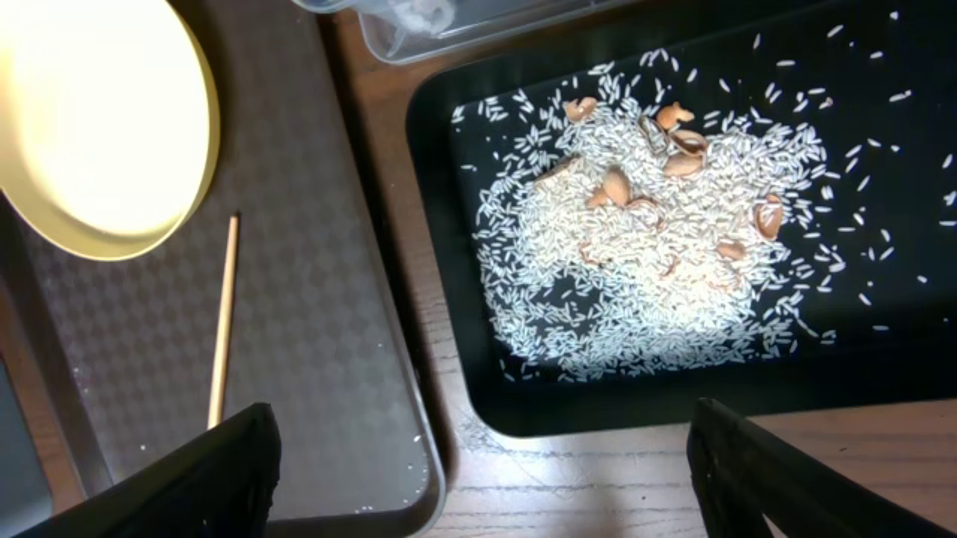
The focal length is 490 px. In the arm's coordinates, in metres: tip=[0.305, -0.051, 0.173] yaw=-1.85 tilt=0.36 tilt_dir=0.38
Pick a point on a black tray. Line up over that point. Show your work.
Black tray: pixel (894, 366)
Spot straight below the gripper: (548, 282)
Error right in the image: about 0.165 m
Error up in the image: about -0.032 m
Image right, in the arm's axes = (cos(yaw), sin(yaw)) = (cos(-1.85), sin(-1.85)) = (-0.276, -0.961)
Image up, in the arm's axes = (-sin(yaw), cos(yaw)) = (0.961, -0.276)
Move = error right * image right + error up * image up = 0.165 * (-0.276, -0.961) + (-0.032) * (0.961, -0.276) = (-0.076, -0.150) m
Goal = tip + move = (0.305, -0.051) + (-0.076, -0.150) = (0.229, -0.201) m
Distance to move = sqrt((-0.076)^2 + (-0.150)^2) = 0.168 m
Lined up already (within 0.02 m)? 0.168 >= 0.02, so no
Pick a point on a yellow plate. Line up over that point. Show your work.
Yellow plate: pixel (108, 90)
Spot straight below the gripper: (548, 282)
Error right in the image: about -0.289 m
Error up in the image: about 0.115 m
Image right, in the arm's axes = (cos(yaw), sin(yaw)) = (cos(-1.85), sin(-1.85)) = (-0.276, -0.961)
Image up, in the arm's axes = (-sin(yaw), cos(yaw)) = (0.961, -0.276)
Move = error right * image right + error up * image up = -0.289 * (-0.276, -0.961) + 0.115 * (0.961, -0.276) = (0.190, 0.246) m
Goal = tip + move = (0.305, -0.051) + (0.190, 0.246) = (0.495, 0.195) m
Distance to move = sqrt(0.190^2 + 0.246^2) = 0.311 m
Lined up already (within 0.02 m)? 0.311 >= 0.02, so no
